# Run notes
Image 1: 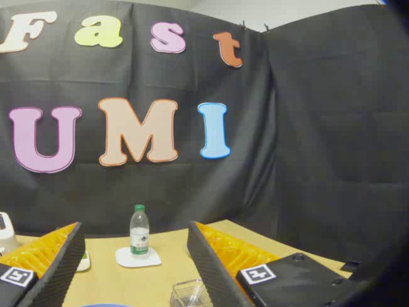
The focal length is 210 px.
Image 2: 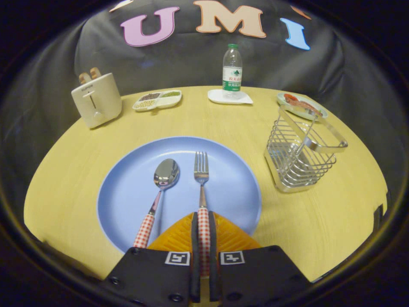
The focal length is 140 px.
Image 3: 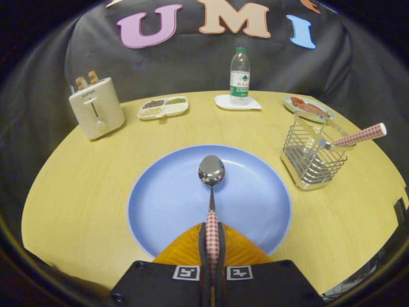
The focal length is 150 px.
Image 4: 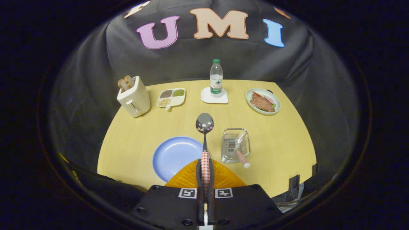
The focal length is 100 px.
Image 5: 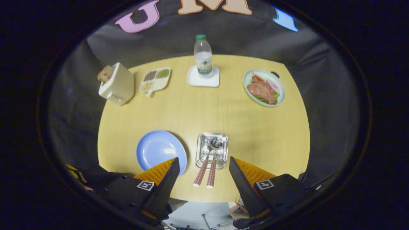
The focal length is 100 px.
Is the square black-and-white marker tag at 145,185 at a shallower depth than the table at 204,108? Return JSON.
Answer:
{"estimate": true}
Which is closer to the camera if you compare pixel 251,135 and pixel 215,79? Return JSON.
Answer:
{"estimate": "pixel 251,135"}
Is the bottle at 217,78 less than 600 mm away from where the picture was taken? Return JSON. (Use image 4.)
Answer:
{"estimate": true}
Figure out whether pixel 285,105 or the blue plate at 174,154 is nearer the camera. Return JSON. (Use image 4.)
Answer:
{"estimate": "blue plate at 174,154"}
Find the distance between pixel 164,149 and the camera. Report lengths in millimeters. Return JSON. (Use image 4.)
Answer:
{"estimate_mm": 352}
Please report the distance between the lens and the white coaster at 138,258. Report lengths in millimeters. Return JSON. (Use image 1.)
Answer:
{"estimate_mm": 559}
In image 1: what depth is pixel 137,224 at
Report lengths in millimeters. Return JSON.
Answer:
{"estimate_mm": 565}
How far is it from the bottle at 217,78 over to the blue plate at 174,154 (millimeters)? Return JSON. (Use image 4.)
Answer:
{"estimate_mm": 407}
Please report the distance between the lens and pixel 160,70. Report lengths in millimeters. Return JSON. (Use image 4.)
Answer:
{"estimate_mm": 625}
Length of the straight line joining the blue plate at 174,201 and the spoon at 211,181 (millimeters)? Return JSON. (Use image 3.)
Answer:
{"estimate_mm": 62}
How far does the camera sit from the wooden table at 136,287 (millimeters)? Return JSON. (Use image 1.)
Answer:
{"estimate_mm": 420}
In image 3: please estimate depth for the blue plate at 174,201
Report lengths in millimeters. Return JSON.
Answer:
{"estimate_mm": 198}
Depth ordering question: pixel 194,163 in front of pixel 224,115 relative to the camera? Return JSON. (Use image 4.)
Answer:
{"estimate": true}
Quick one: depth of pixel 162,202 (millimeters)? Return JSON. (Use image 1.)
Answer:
{"estimate_mm": 871}
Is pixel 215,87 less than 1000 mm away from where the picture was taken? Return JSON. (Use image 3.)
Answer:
{"estimate": true}
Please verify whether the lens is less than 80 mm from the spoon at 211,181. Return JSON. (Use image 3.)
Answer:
{"estimate": false}
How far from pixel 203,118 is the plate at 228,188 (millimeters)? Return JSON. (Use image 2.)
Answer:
{"estimate_mm": 219}
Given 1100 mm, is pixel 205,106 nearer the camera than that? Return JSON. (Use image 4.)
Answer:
{"estimate": true}
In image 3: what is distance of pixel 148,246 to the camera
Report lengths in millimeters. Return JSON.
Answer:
{"estimate_mm": 129}
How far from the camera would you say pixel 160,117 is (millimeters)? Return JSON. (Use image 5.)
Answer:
{"estimate_mm": 385}
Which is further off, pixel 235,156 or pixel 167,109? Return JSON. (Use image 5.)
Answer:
{"estimate": "pixel 167,109"}
